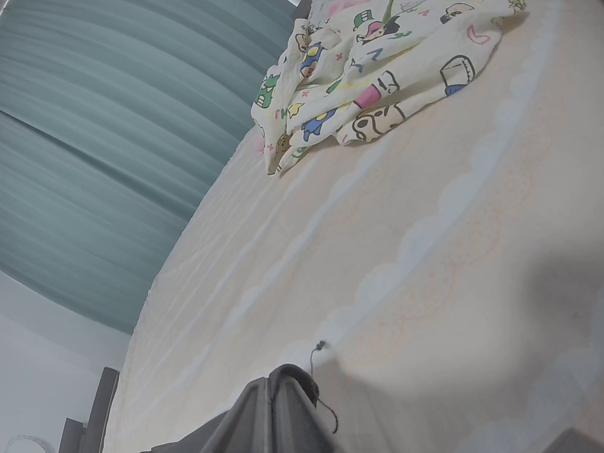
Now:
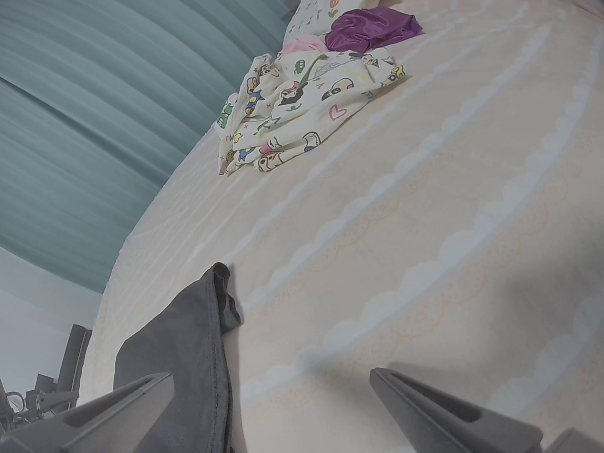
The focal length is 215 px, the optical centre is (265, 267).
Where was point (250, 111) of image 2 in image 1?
[309, 72]
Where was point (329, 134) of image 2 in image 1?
[483, 63]
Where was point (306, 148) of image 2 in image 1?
[449, 88]
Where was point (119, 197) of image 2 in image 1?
[145, 236]
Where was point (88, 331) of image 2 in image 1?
[118, 375]
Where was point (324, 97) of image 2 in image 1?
[443, 20]
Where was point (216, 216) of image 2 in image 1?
[275, 236]
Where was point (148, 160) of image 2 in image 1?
[172, 194]
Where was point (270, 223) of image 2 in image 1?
[461, 226]
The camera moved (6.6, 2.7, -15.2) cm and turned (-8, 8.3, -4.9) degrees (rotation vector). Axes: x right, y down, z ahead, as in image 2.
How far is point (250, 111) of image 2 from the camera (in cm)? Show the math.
Same point in image 1: (309, 72)
Lens distortion: too large to triangulate
Estimated depth: about 31.0 cm
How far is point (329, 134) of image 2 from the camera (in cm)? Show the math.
Same point in image 1: (483, 63)
Lens distortion: too large to triangulate
Estimated depth: about 21.7 cm
